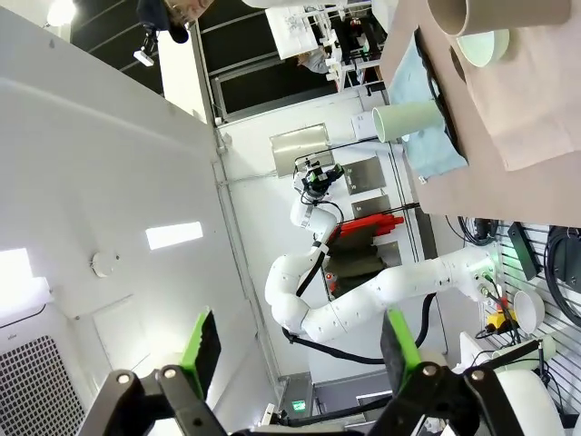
measured depth of pixel 116,285 ... 1.91 m.
est. distance pixel 116,285 to pixel 124,189 ... 0.74 m.
depth reading for pixel 412,163 ... 1.06 m.
pixel 327,279 depth estimate ... 4.19 m.
which farther pixel 115,331 or pixel 124,189 ... Pixel 124,189.
